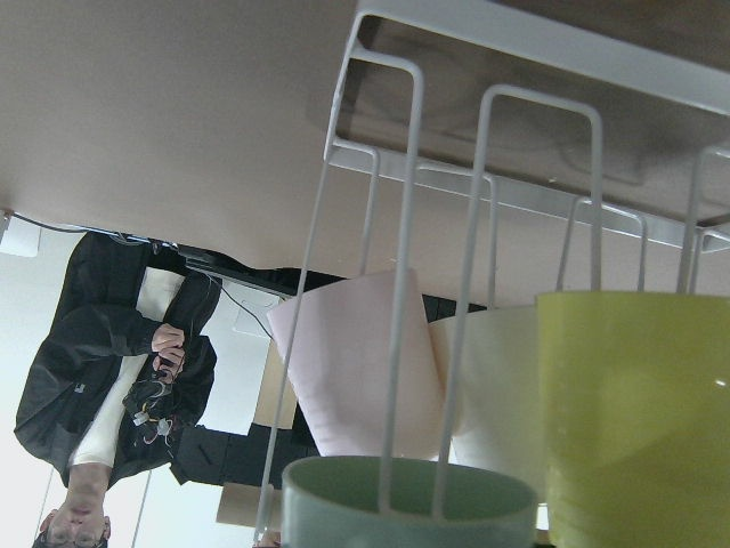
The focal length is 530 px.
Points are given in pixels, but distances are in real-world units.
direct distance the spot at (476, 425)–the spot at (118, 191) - 15.8 inches.
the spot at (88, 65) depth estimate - 9.9 inches.
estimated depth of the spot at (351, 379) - 8.5 inches.
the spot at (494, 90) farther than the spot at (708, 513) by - 1.8 inches.
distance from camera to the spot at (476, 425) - 9.0 inches.
